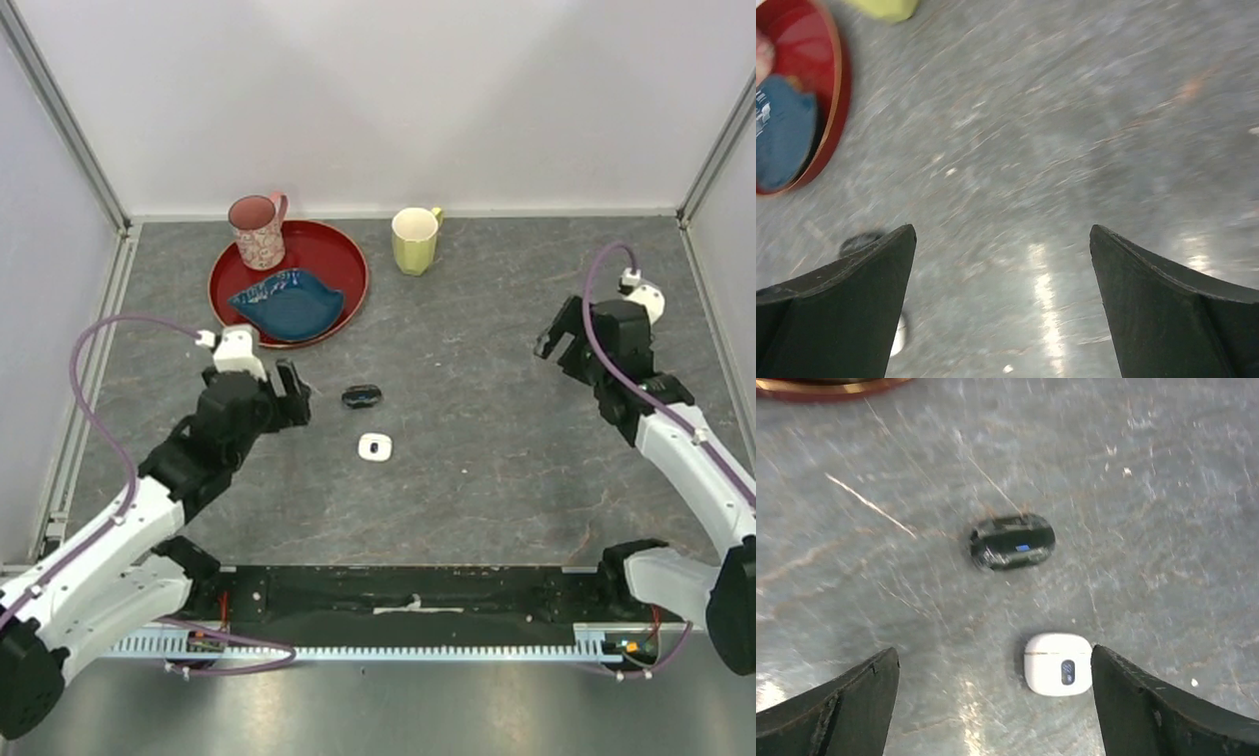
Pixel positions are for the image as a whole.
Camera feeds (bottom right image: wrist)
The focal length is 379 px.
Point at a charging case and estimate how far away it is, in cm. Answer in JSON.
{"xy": [1057, 663], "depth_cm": 26.6}
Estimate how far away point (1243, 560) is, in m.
0.390
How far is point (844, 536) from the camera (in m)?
0.248
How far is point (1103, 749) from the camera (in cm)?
29.7
